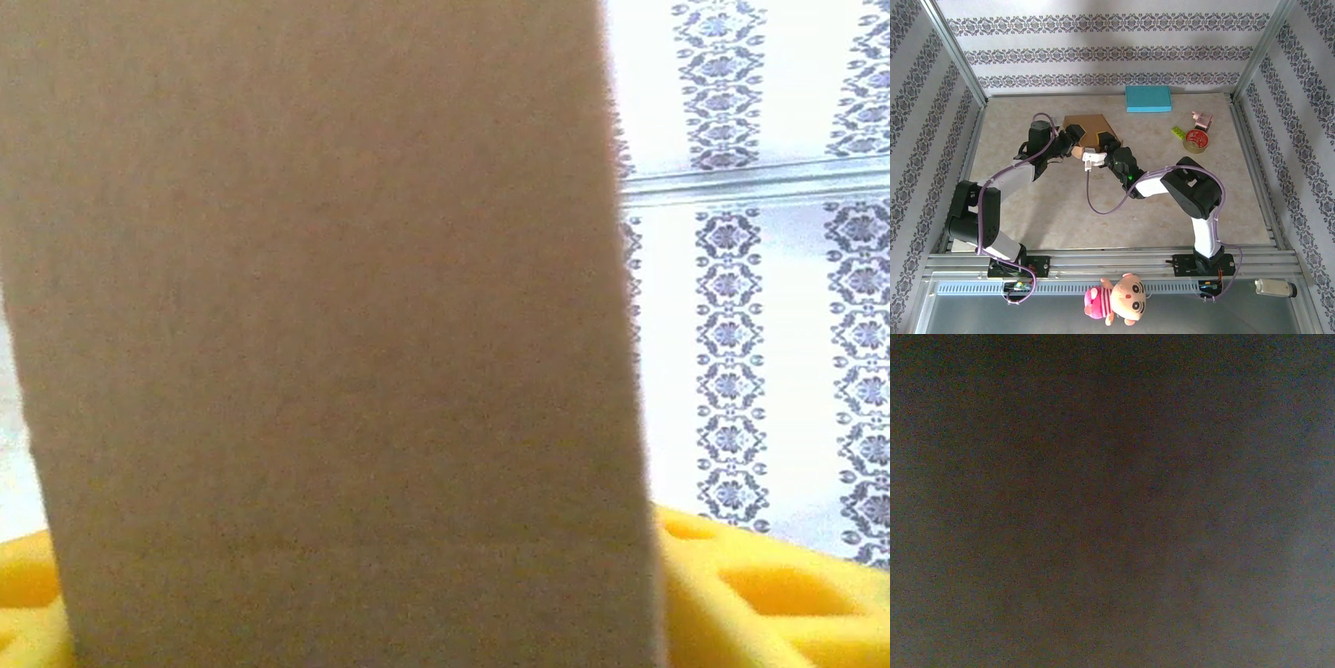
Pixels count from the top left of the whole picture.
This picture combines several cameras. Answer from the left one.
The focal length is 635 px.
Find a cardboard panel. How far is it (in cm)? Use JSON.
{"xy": [314, 293], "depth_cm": 5.3}
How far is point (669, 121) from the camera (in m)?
0.67
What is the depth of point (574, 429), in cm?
5.3
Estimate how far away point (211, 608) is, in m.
0.06
